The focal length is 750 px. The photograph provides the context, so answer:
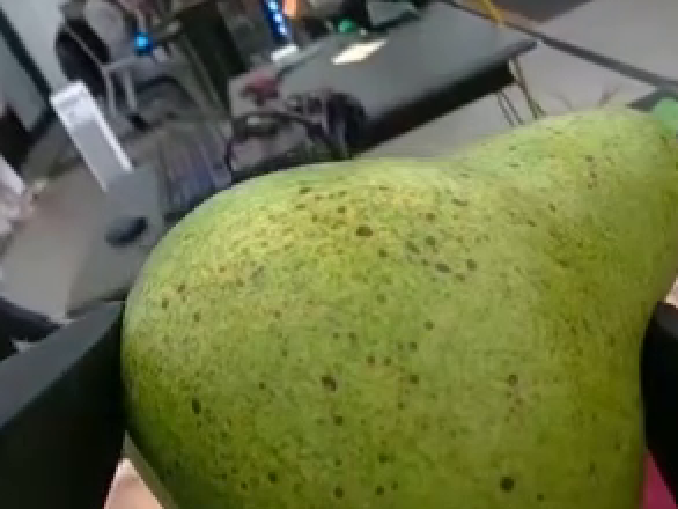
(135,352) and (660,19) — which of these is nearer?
(135,352)

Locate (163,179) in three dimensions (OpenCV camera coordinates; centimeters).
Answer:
(-32.3, -13.9, 136.4)

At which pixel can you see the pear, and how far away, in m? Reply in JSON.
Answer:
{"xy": [394, 359], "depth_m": 0.082}

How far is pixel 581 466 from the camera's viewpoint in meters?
0.085

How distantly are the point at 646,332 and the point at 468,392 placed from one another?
0.112 ft

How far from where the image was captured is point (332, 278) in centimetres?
8.4

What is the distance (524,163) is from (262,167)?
508mm

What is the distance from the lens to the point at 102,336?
0.093 metres

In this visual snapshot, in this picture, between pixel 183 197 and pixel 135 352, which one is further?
pixel 183 197

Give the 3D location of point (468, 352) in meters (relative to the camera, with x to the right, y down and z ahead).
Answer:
(0.014, 0.010, 0.083)

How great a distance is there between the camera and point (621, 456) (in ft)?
0.294

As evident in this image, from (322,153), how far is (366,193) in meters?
0.550

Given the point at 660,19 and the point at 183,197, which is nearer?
the point at 183,197

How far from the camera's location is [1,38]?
4773 millimetres

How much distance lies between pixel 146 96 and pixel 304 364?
4060 millimetres

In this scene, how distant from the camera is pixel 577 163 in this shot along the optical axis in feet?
0.363

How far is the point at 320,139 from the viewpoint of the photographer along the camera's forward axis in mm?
643

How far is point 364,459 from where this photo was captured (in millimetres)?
80
